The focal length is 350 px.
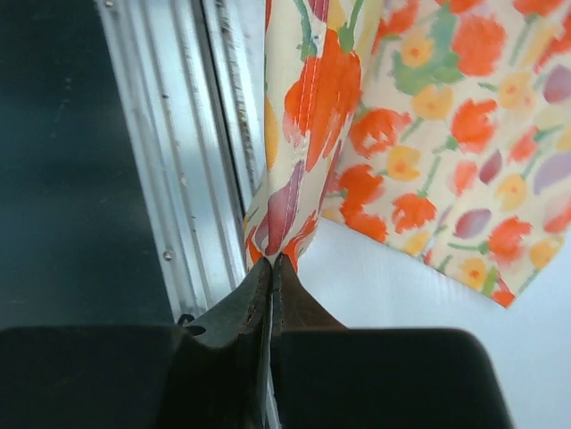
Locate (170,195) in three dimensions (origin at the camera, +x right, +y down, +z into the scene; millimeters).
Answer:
(-112, -21, 340)

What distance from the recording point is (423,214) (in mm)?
286

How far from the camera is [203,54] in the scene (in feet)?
1.02

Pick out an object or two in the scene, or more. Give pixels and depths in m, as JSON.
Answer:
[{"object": "skirt", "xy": [428, 107], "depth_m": 0.263}, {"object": "metal rail", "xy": [179, 180], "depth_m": 0.336}, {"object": "white table", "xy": [401, 304], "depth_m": 0.307}]

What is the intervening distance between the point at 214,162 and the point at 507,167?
0.24 m

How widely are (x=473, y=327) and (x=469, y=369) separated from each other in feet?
1.02

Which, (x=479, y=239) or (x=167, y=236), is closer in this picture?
(x=479, y=239)

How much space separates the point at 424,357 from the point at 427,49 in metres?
0.28

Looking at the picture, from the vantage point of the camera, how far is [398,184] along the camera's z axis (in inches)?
11.21

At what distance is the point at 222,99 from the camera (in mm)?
313

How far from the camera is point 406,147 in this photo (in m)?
0.28

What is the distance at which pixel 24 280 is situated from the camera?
0.40 meters

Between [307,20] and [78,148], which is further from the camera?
[78,148]

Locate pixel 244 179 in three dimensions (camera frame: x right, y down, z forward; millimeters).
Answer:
(-39, -35, 322)

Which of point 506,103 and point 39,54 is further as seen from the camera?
point 39,54

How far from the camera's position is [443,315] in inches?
11.80

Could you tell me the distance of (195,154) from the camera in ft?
1.08

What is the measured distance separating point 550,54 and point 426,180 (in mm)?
116
